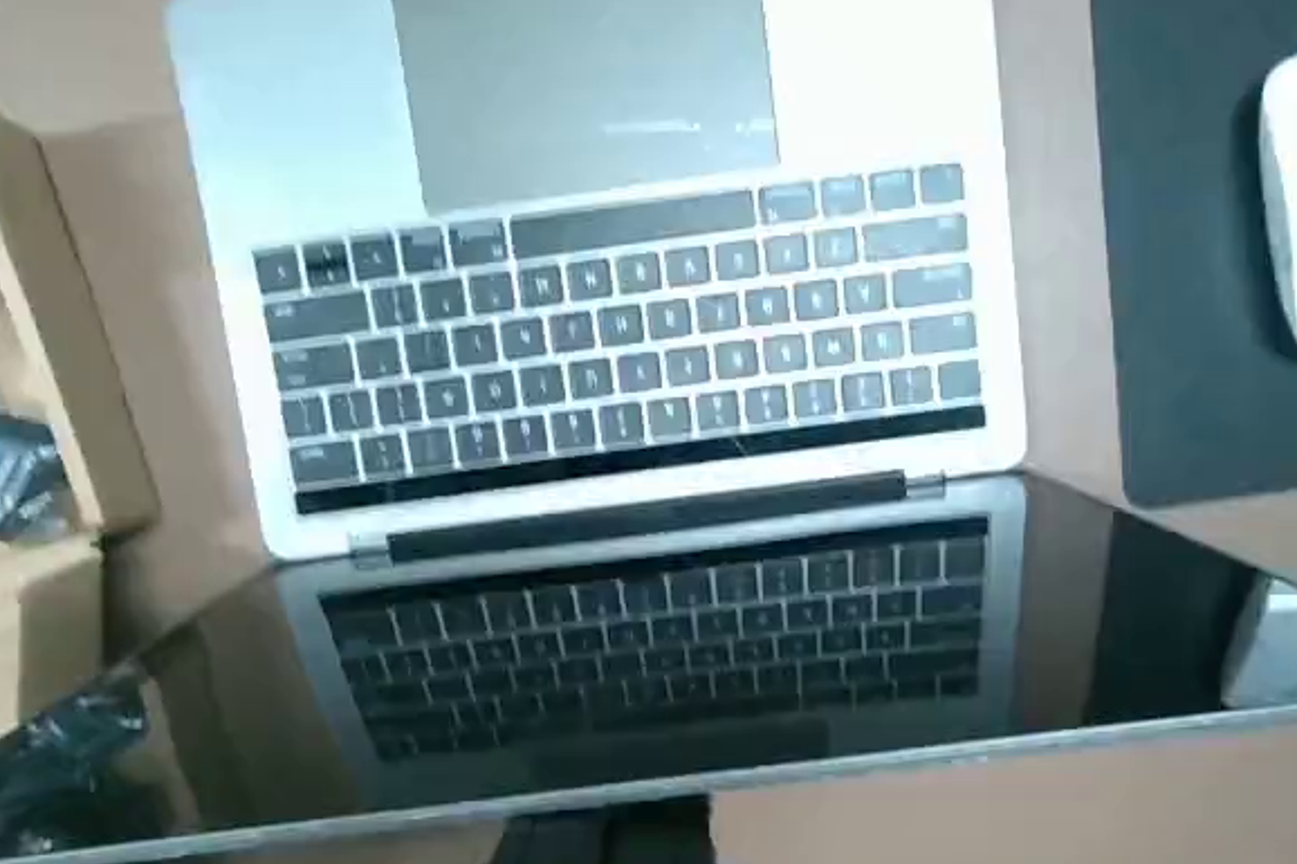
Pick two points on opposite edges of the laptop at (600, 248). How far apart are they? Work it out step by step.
Real span ≈ 30.6 cm
Endpoints: (218, 279), (1007, 217)
Span in the image = √((1007 - 218)² + (279 - 217)²) = 791 px
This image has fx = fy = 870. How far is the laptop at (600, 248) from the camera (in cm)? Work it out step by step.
Distance = focal length · real span / span in the image = 870 · 30.6 / 791 = 33.7 cm
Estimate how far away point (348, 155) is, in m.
0.328
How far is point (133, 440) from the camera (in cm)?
34.5
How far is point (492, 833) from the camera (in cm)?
36.8
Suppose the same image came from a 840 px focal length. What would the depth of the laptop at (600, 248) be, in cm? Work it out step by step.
Distance = focal length · real span / span in the image = 840 · 30.6 / 791 = 32.5 cm
